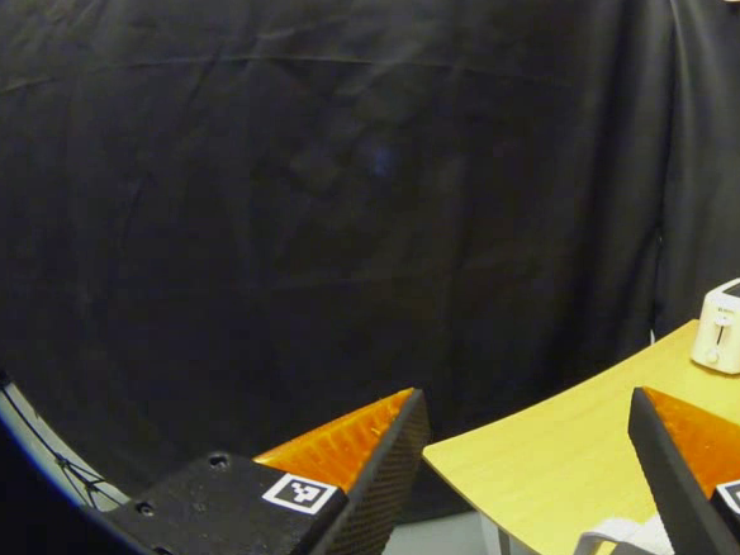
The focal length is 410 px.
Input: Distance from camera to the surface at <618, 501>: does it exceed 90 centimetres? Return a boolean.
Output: False
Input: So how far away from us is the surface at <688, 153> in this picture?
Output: 66.4 centimetres
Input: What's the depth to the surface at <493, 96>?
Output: 62.0 centimetres
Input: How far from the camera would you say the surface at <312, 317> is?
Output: 67.0 centimetres
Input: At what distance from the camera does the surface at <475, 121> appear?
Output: 62.9 centimetres
